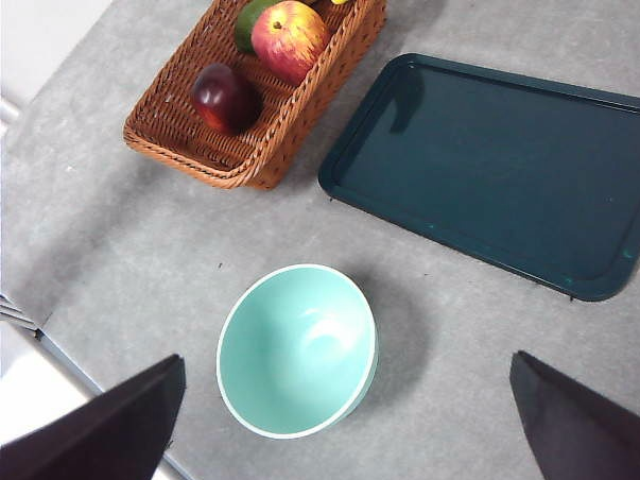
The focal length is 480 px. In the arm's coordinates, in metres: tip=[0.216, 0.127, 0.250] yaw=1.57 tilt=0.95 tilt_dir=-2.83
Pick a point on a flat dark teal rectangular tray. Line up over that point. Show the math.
Flat dark teal rectangular tray: pixel (509, 171)
Going straight down, the gripper lands at: (486, 464)
Gap right in the picture: about 0.049 m
Gap up in the picture: about 0.210 m
Picture right, in the arm's axes = (cos(yaw), sin(yaw)) = (cos(1.57), sin(1.57)) = (0.001, 1.000)
Picture up, in the arm's axes = (-sin(yaw), cos(yaw)) = (-1.000, 0.001)
Move = gap right * picture right + gap up * picture up = 0.049 * (0.001, 1.000) + 0.210 * (-1.000, 0.001) = (-0.210, 0.049) m
New position = tip + move = (0.216, 0.127) + (-0.210, 0.049) = (0.006, 0.176) m
Distance to move = sqrt((-0.210)^2 + 0.049^2) = 0.216 m
Already lined up (within 0.02 m)? 0.216 >= 0.02, so no
